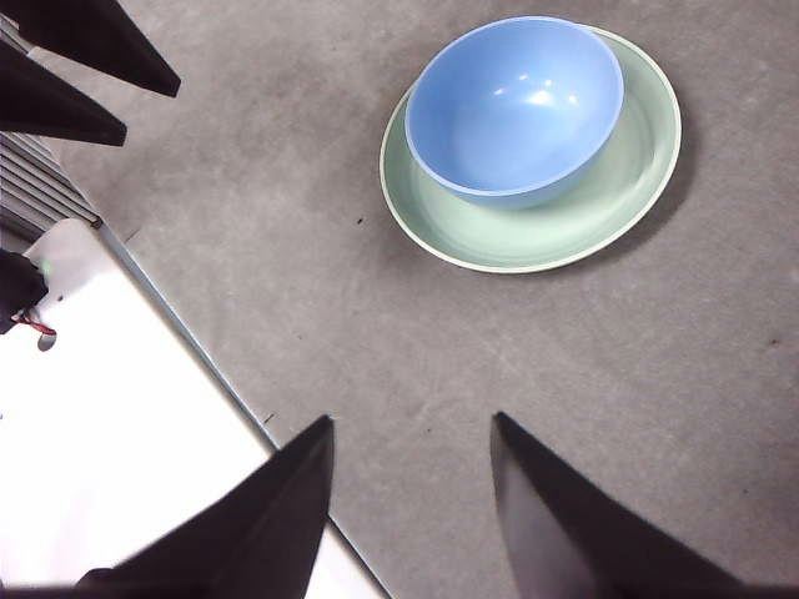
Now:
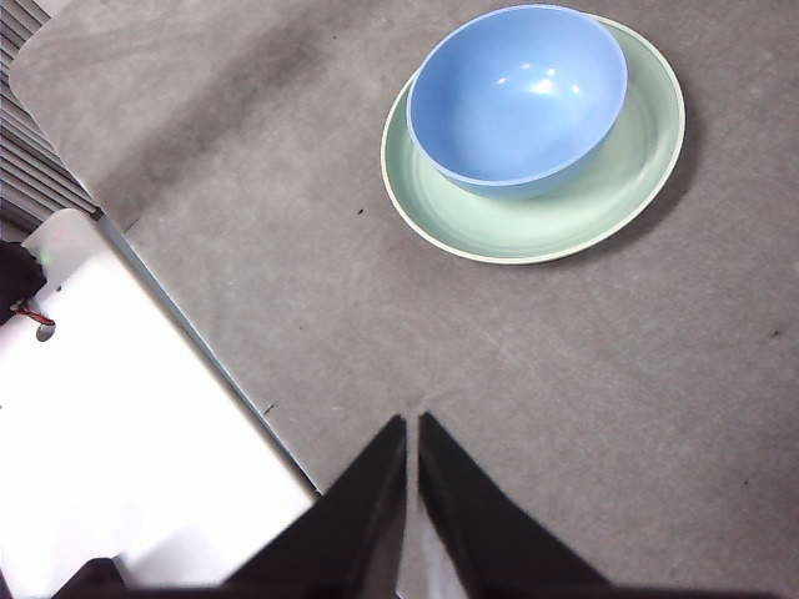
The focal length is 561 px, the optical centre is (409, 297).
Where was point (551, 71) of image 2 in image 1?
[547, 82]
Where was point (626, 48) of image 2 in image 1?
[622, 58]
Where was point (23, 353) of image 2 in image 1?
[23, 362]
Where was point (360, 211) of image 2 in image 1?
[359, 221]
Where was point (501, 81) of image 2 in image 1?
[499, 92]
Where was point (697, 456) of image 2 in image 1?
[696, 464]
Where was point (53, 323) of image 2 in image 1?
[54, 333]
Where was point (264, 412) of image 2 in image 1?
[263, 421]
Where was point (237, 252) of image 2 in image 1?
[237, 262]
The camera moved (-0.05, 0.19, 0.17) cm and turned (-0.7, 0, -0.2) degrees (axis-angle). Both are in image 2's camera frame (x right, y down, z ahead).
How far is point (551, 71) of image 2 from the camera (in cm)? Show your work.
Match in image 1: (547, 82)
Lens distortion: small
Without the rotation = (547, 82) rotated by (0.7, 0, 0.2) degrees = (548, 75)
Shift in y = 75 - 71 = 4 px, too small to triangulate
Depth by eye ≈ 39.1 cm
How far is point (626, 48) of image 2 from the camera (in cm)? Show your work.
Match in image 1: (622, 58)
Lens distortion: small
Without the rotation = (622, 58) rotated by (0.7, 0, 0.2) degrees = (624, 51)
Shift in y = 51 - 48 = 3 px, too small to triangulate
Depth by eye ≈ 38.6 cm
